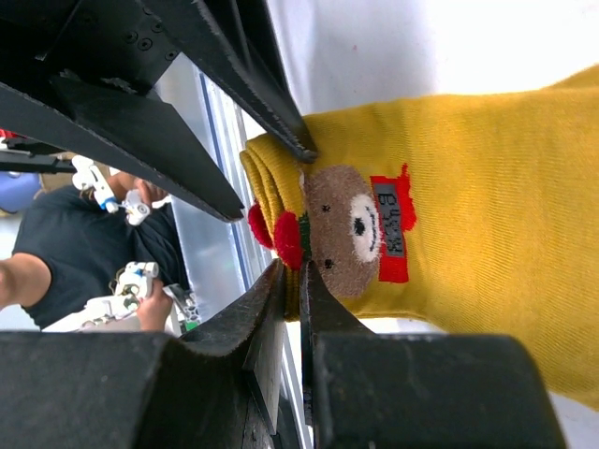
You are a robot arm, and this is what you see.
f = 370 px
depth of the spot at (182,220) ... 72.0 centimeters
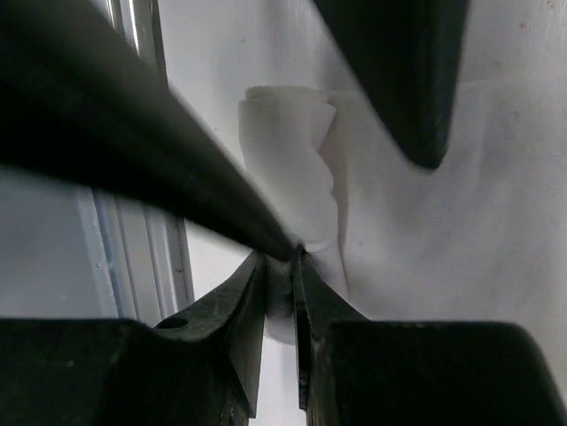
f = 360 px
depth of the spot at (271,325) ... 15.1 centimeters
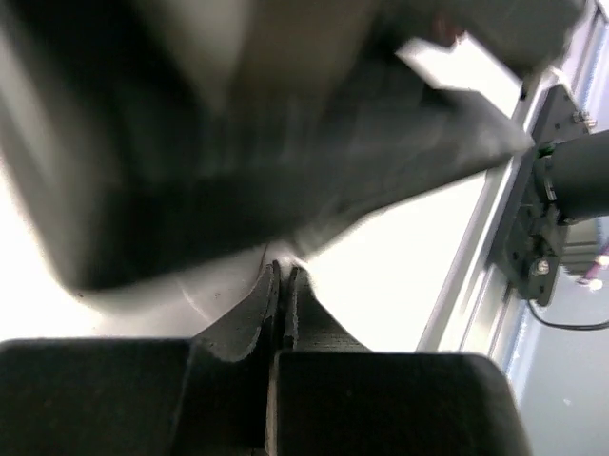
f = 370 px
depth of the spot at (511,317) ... 26.2 centimeters
